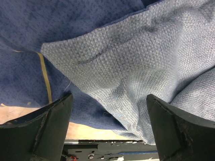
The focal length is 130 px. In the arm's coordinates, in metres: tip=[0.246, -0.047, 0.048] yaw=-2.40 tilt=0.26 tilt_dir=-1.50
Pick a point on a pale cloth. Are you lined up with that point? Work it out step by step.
Pale cloth: at (134, 60)
Going straight down, the gripper lands at: (110, 97)
Gap right in the picture ≈ 0.019 m
Gap up in the picture ≈ 0.055 m
Picture right, in the arm's axes = (cos(yaw), sin(yaw)) = (cos(-2.40), sin(-2.40)) = (-0.737, -0.675)
Picture up, in the arm's axes = (-sin(yaw), cos(yaw)) = (0.675, -0.737)
Move = gap right × picture right + gap up × picture up = 0.019 × (-0.737, -0.675) + 0.055 × (0.675, -0.737) = (0.023, -0.053) m
Target = tip + move = (0.246, -0.047) + (0.023, -0.053) = (0.269, -0.100) m
Length of the move = √(0.023² + (-0.053)²) = 0.058 m
Lined up (within 0.02 m)? 0.058 ≥ 0.02, so no
